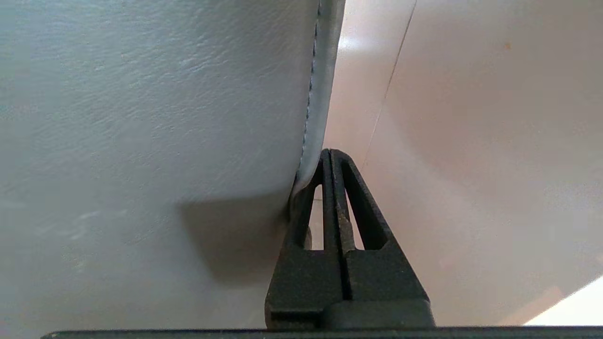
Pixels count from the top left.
Report the depth value at the spot at (575,206). Answer in centimetres.
Somewhere near 20.2 centimeters.
How far does the camera sit from the spot at (574,130) (centimetres)?
20.8 centimeters, roughly.
Give the 3D distance separating the spot at (574,130) and the spot at (433,277). Answer in centimetres.
About 22.9 centimeters apart.
how much behind the spot at (482,82) is the spot at (421,99)
Answer in centimetres.
About 13.2 centimeters further away.
Depth reading at the spot at (460,182) (centimetres)?
It's about 33.3 centimeters away.
Give me the depth of the spot at (433,277). Answer in centimetres.
Depth: 37.2 centimeters.
Estimate how far the spot at (460,182) lies from the spot at (421,99) in the physical scene. Answer in centimetres.
It's about 16.2 centimeters.
